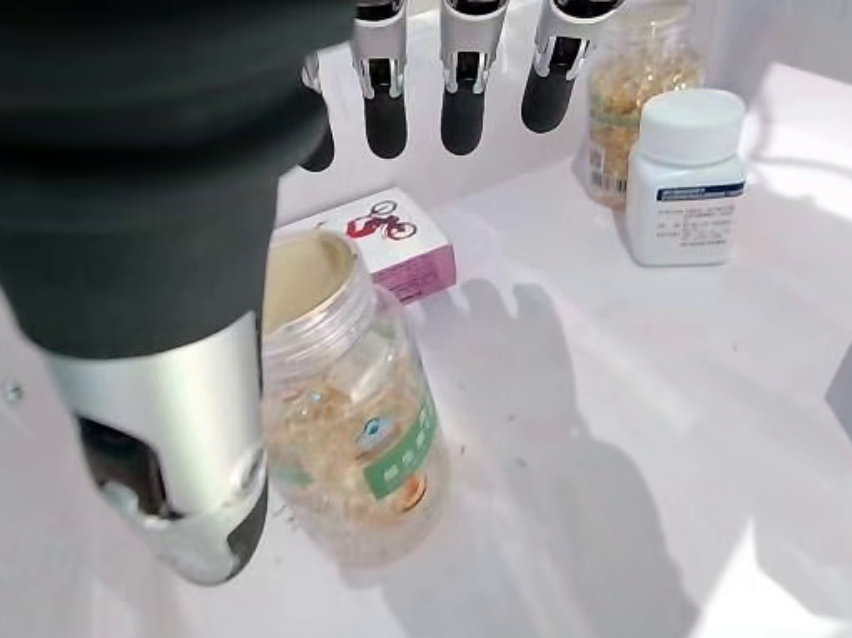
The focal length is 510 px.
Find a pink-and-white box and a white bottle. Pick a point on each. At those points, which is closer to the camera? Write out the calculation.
Pink-and-white box: at (406, 253), depth: about 23.9 cm
White bottle: at (685, 169), depth: about 21.2 cm
Compare the depths: 21.2 < 23.9
Closer to the camera: white bottle
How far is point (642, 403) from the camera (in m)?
0.185
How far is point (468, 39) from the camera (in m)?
0.109
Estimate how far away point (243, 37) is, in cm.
4.4
